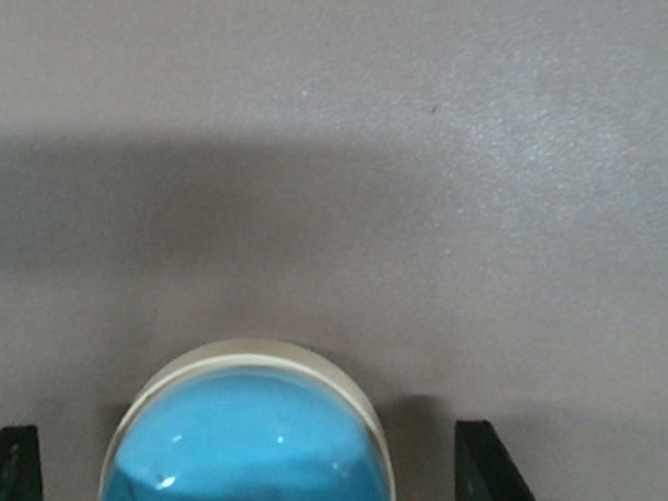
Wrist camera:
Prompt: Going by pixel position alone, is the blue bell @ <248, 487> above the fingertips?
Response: No

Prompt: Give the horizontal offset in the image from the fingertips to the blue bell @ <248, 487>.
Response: Right 0.2 cm

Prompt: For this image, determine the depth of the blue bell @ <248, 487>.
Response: 12.7 cm

